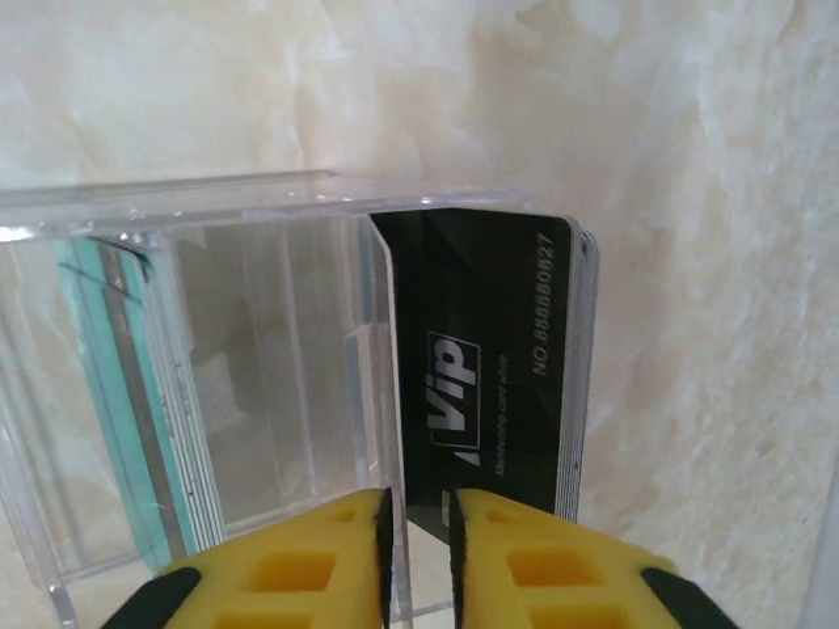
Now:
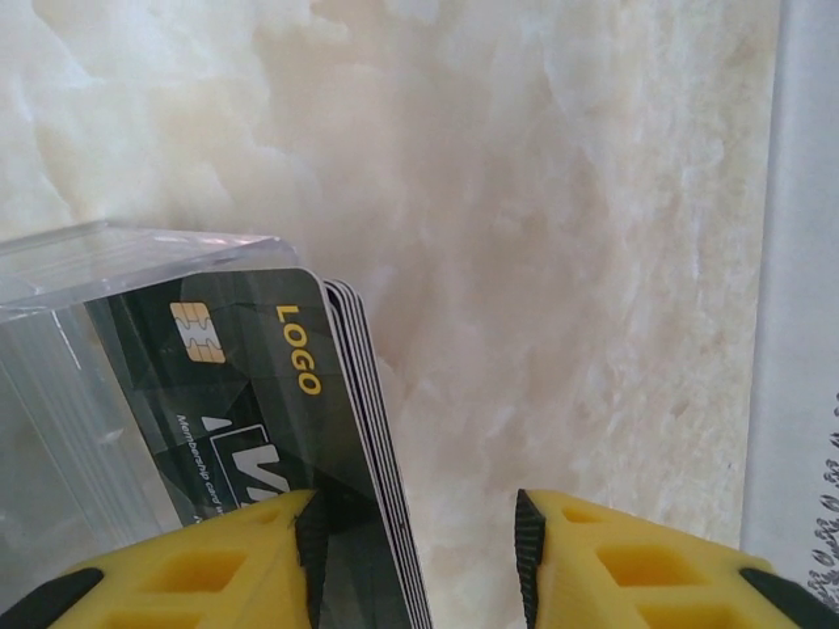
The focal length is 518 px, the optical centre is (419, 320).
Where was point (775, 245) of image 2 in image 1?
out of view
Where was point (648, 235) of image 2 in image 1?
[763, 267]
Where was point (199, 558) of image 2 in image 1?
on the gripper
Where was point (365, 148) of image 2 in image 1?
[535, 143]
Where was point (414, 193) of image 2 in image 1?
[568, 190]
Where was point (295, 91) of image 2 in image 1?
[491, 84]
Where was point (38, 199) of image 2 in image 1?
[284, 145]
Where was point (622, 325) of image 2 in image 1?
[724, 350]
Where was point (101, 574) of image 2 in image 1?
on the gripper
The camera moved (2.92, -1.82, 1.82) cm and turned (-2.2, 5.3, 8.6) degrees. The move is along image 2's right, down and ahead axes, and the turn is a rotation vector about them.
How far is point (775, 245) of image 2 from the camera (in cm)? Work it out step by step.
Same point in image 1: out of view, so can't triangulate
Depth: about 32.7 cm
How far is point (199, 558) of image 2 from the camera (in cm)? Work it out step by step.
Same point in image 1: it moves with the camera, so can't triangulate
Depth: about 7.1 cm
